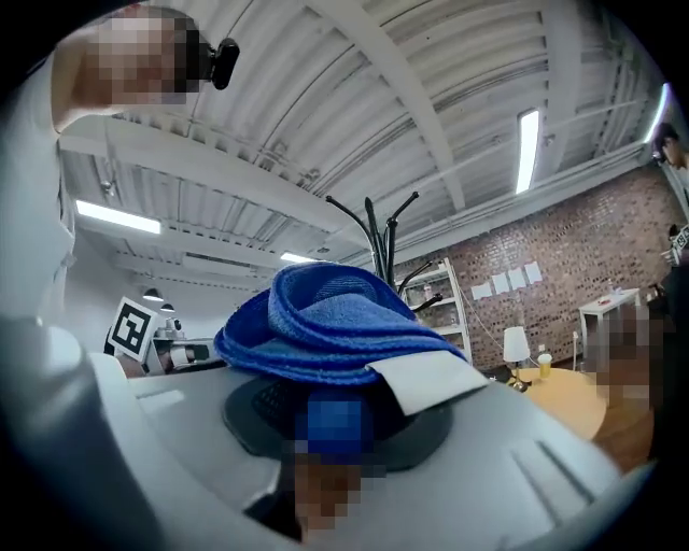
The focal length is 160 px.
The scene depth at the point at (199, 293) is 15.4 feet.
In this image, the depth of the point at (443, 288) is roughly 7.8 feet.
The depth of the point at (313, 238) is 9.7 feet.
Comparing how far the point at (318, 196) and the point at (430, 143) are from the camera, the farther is the point at (318, 196).
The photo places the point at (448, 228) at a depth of 7.4 feet.
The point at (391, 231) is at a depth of 1.0 feet.
